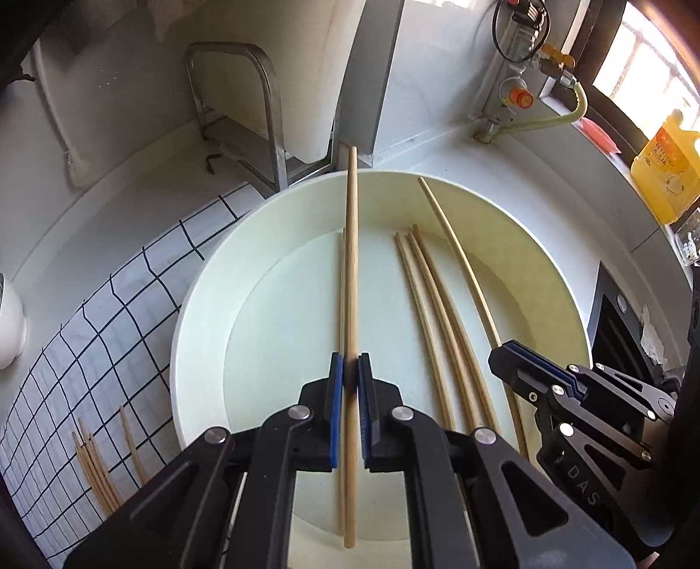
**How far is the point at column 547, row 130 located from the chopstick @ column 350, row 272? (in cm)**
approximately 46.2 cm

**how far apart the point at column 221, row 445 and the white basin @ column 206, row 289
(in cm)**
approximately 10.7 cm

**what's the gap in depth from the point at column 221, row 445 to the point at column 547, row 130
(in cm)**
approximately 23.7 cm

**I'm trying to figure out if the white basin @ column 206, row 289 or the point at column 359, row 176 is closer to the camera. Which?**
the white basin @ column 206, row 289

**Give the depth of the chopstick @ column 350, row 272 relative to the camera. (in cm)**
approximately 14.1 cm

**What is the depth value of the point at column 119, row 262? (in cm)**
approximately 22.5 cm

